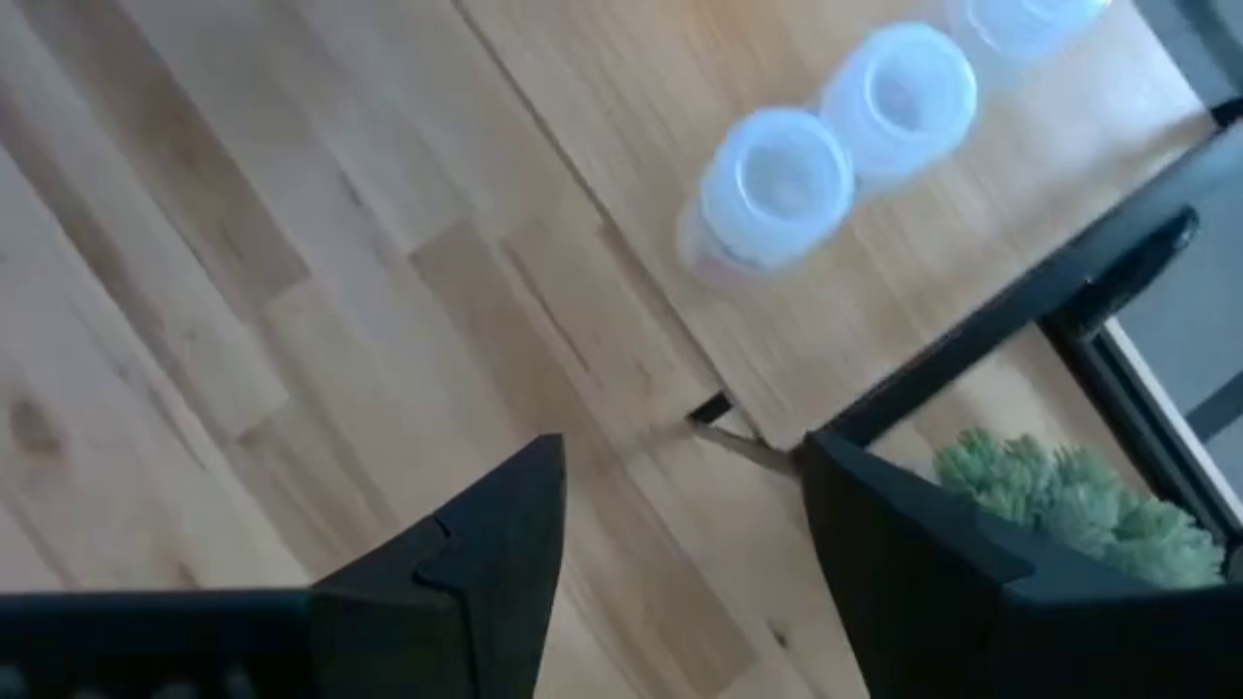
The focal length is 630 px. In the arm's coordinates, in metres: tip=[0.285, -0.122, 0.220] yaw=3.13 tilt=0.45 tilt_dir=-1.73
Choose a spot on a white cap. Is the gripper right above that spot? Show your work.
White cap: at (779, 181)
Where the gripper would land: (624, 421)
Error right in the picture ≈ 0.026 m
Error up in the picture ≈ 0.061 m
Picture right, in the arm's axes = (cos(yaw), sin(yaw)) = (cos(3.13), sin(3.13)) = (-1.000, 0.012)
Picture up, in the arm's axes = (-sin(yaw), cos(yaw)) = (-0.012, -1.000)
Move = error right × picture right + error up × picture up = 0.026 × (-1.000, 0.012) + 0.061 × (-0.012, -1.000) = (-0.027, -0.061) m
Target = tip + move = (0.285, -0.122) + (-0.027, -0.061) = (0.258, -0.183) m
Distance to move = √((-0.027)² + (-0.061)²) = 0.067 m
Lined up (within 0.02 m)? 0.067 ≥ 0.02, so no
